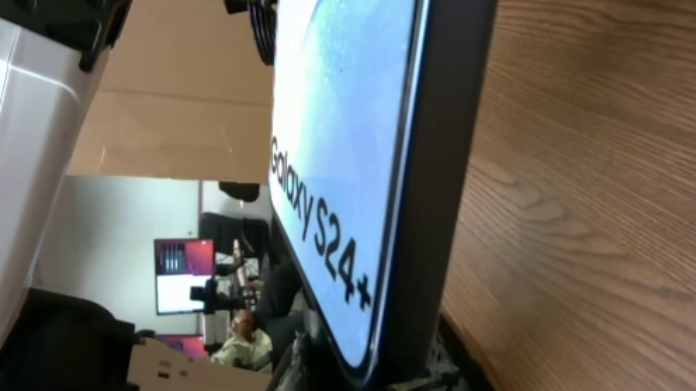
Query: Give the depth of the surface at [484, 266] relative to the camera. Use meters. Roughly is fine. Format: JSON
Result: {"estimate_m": 0.49}
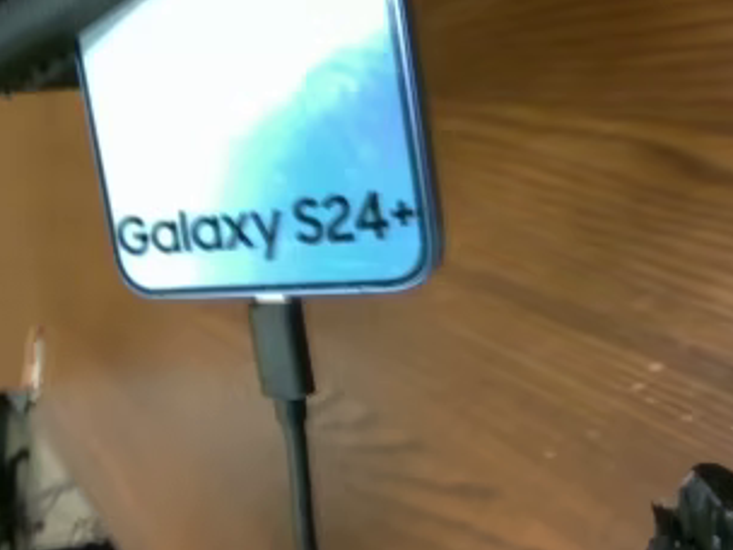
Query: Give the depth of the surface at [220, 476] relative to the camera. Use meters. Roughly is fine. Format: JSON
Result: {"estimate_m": 0.55}
